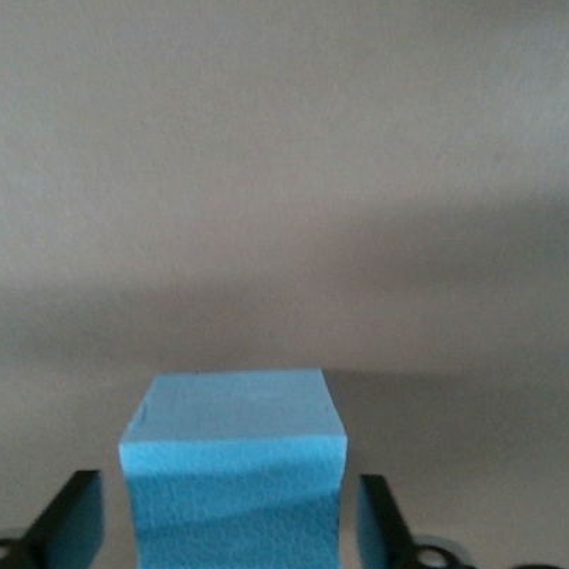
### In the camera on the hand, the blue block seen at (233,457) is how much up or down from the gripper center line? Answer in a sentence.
Move 1.1 inches up.

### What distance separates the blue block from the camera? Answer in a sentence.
Its depth is about 5.4 inches.

